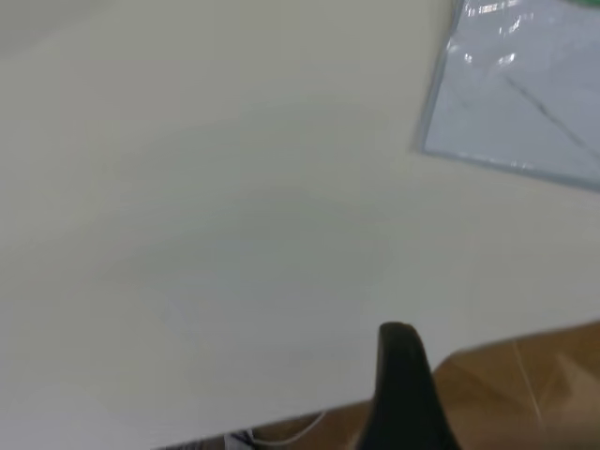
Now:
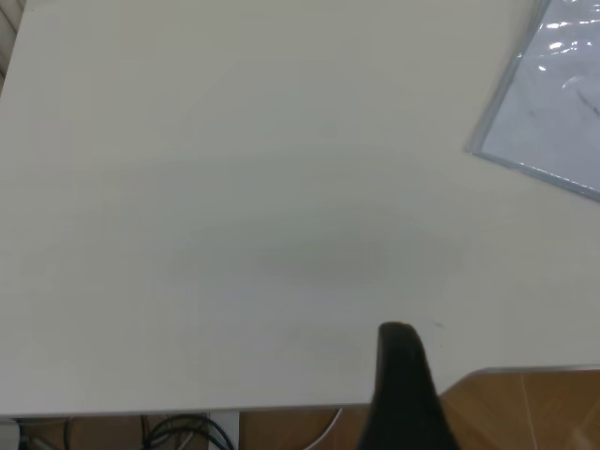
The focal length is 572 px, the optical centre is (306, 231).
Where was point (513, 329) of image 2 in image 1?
[481, 310]
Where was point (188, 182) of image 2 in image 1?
[164, 229]
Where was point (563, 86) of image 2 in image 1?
[490, 72]
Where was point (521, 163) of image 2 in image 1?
[463, 154]
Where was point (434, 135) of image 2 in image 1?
[381, 141]
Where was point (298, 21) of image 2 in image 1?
[234, 50]
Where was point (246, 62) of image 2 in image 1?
[193, 101]
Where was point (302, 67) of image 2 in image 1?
[247, 97]
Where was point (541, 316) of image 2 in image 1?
[503, 293]
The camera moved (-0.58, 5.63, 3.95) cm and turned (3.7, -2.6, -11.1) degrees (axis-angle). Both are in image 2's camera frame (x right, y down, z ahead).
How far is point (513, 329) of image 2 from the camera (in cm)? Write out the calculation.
Match in image 1: (481, 310)
Lens distortion: small
Corrected for the turn = (481, 310) rotated by (-3.7, 2.6, 11.1) degrees = (489, 385)
Disparity in y = 385 - 329 = 56 px
Pixels from centre = 385 - 231 = 154 px
Depth = (focal length * move down - pixels from centre * move ahead) / disparity = (572 * 5.63 - 154 * 3.95) / 56 = (3220.36 - 608.3) / 56 = 2612.06 / 56 = 46.6 cm
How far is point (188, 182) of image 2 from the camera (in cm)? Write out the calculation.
Match in image 1: (164, 229)
Lens distortion: small
Corrected for the turn = (164, 229) rotated by (-3.7, 2.6, 11.1) degrees = (191, 241)
Disparity in y = 241 - 182 = 59 px
Pixels from centre = 241 - 231 = 10 px
Depth = (focal length * move down - pixels from centre * move ahead) / disparity = (572 * 5.63 - 10 * 3.95) / 59 = (3220.36 - 39.5) / 59 = 3180.86 / 59 = 53.9 cm
